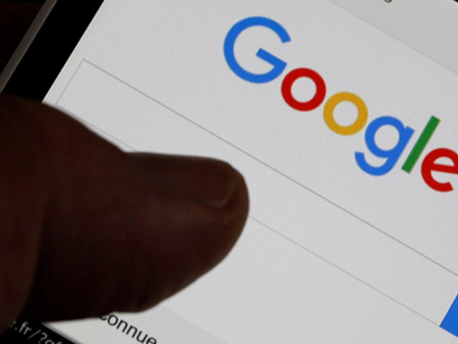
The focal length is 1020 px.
Q1. What depth would a depth sensor at the camera report for the google logo at (360,121), in millimetres? Number only.
A1. 105

Q2. What is the longest dimension of the google logo at (360,121), in millimetres? Number only.
A2. 28

